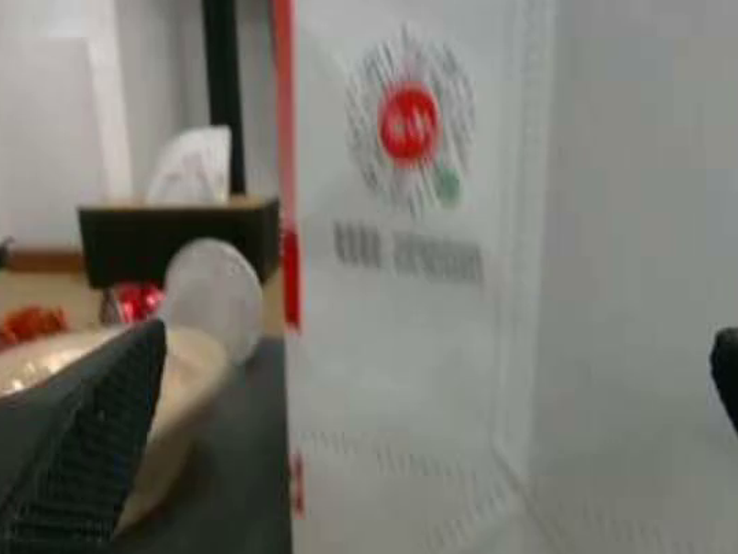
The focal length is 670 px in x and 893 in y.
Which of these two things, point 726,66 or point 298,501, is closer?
point 726,66

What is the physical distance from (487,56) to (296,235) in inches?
3.34

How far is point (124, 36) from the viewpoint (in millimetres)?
873

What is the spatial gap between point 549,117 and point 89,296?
0.71m

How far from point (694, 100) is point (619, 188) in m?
0.03

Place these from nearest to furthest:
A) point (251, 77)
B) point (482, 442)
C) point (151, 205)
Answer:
point (482, 442) < point (151, 205) < point (251, 77)

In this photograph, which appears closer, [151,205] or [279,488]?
[279,488]

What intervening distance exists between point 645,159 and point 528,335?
0.05 metres

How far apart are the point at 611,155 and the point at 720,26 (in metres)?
0.04

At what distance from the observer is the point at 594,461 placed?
0.645ft

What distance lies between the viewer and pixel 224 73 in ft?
3.21

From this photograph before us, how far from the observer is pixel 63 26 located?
2.868 ft

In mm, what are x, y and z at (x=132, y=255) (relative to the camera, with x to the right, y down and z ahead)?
(-283, -18, 798)

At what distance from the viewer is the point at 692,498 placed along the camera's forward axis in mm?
178

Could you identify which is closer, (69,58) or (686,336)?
(686,336)

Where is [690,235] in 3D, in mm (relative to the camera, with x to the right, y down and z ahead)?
(82, -8, 169)

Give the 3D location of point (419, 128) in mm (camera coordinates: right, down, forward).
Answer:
(16, -35, 215)

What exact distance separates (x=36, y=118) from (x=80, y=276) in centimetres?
15.8

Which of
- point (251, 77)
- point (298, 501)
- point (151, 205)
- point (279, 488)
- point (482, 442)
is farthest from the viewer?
point (251, 77)

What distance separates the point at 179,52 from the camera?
98.9cm

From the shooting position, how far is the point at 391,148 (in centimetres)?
22.1

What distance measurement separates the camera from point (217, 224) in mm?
773

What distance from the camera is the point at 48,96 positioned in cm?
84.0
